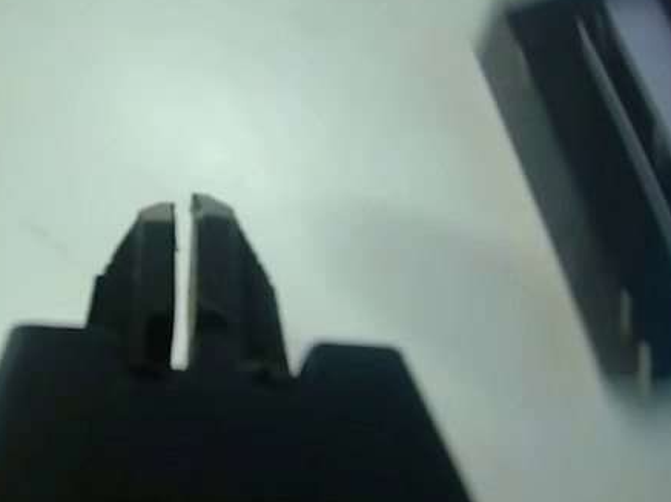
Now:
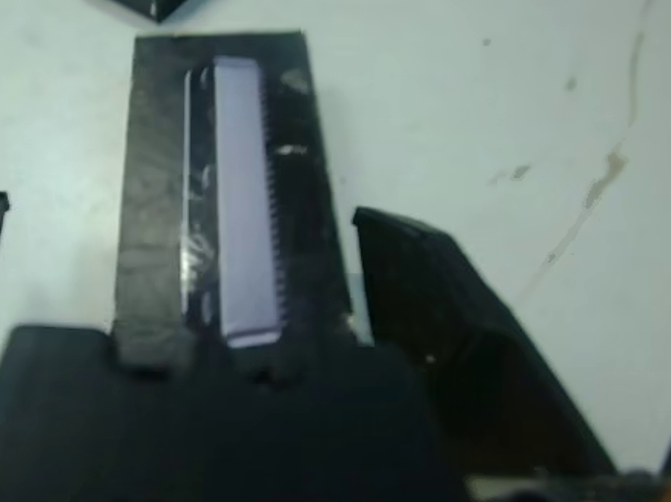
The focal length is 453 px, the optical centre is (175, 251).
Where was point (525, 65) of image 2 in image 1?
out of view
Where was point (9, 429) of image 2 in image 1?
on the gripper
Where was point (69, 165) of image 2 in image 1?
[433, 169]
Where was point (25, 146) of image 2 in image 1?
[378, 163]
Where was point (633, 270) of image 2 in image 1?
out of view
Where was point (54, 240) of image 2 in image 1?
[455, 245]
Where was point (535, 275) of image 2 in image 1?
out of view
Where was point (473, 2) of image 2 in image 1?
out of view
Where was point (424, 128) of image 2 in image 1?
out of view
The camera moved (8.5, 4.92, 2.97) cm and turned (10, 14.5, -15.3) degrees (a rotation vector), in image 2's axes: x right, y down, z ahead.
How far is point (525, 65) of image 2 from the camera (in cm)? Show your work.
In image 1: out of view, so can't triangulate
Depth ≈ 16.2 cm
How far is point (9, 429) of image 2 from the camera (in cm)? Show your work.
In image 1: it moves with the camera, so can't triangulate
Depth ≈ 4.7 cm
